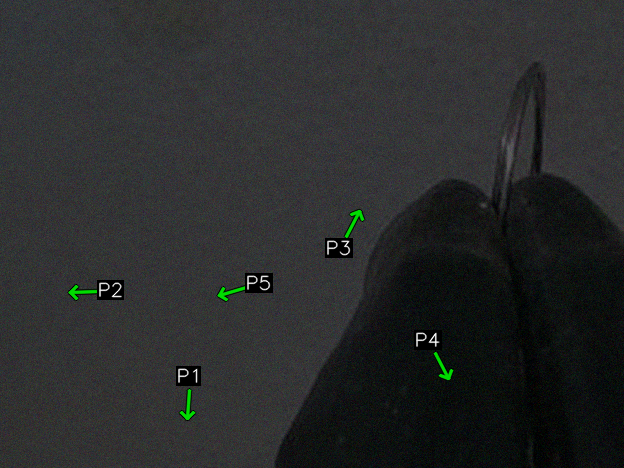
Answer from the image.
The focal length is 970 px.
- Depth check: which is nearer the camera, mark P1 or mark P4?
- Mark P4
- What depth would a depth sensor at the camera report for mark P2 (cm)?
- About 34.2 cm
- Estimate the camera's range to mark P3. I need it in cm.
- About 23.2 cm
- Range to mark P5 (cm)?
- About 28.5 cm
